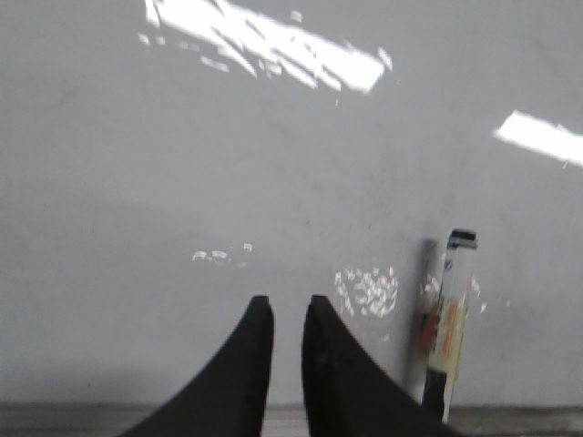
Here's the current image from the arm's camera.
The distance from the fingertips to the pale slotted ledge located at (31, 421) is 15.4 cm.
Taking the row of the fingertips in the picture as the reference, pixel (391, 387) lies below it.
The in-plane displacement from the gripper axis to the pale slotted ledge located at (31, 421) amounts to 11.3 cm left and 8.8 cm down.
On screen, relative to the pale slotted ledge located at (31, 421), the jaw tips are higher.
